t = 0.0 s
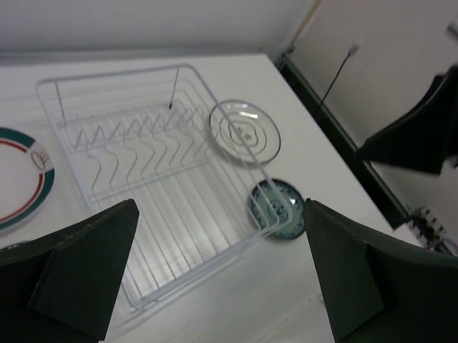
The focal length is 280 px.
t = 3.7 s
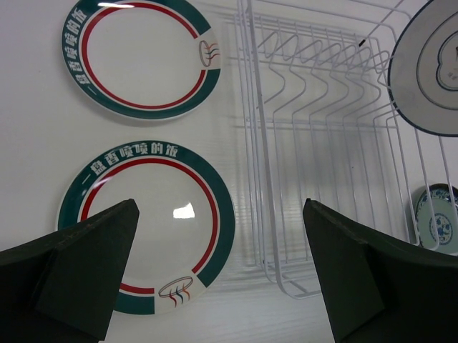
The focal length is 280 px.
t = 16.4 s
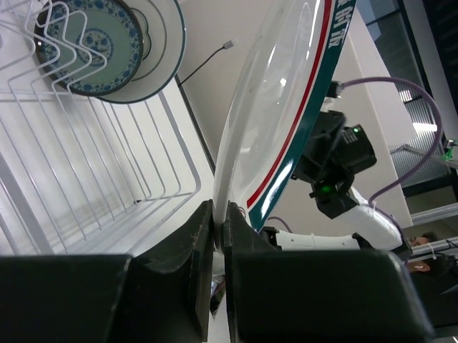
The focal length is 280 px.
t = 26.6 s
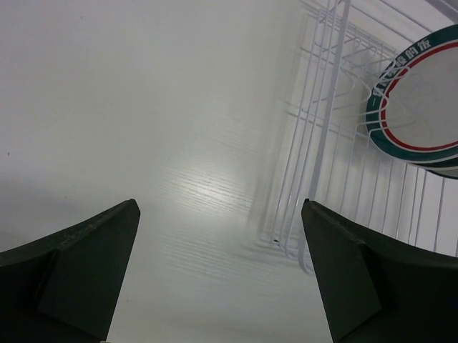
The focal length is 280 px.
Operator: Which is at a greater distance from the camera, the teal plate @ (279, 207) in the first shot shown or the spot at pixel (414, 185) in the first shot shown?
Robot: spot at pixel (414, 185) in the first shot shown
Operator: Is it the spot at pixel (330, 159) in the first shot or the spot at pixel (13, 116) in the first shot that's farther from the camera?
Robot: spot at pixel (330, 159) in the first shot
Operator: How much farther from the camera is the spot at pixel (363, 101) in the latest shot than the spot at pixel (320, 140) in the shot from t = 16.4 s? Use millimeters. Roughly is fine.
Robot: 111
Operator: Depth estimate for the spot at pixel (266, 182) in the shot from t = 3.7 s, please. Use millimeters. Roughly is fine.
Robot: 400
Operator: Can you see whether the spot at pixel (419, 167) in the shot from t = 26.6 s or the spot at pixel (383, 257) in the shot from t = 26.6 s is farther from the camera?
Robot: spot at pixel (419, 167) in the shot from t = 26.6 s
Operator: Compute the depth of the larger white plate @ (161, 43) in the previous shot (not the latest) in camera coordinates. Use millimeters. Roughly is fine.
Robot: 418
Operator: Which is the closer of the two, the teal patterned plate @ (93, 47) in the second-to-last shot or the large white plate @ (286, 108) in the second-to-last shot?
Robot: large white plate
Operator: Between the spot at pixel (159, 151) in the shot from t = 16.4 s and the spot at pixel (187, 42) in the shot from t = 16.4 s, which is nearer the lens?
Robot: spot at pixel (159, 151) in the shot from t = 16.4 s
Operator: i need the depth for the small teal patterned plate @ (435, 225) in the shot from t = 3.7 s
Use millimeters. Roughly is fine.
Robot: 472
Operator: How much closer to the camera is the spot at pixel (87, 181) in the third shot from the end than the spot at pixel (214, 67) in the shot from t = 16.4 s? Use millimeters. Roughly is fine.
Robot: 744
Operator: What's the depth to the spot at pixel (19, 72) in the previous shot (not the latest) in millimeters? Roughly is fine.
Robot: 364
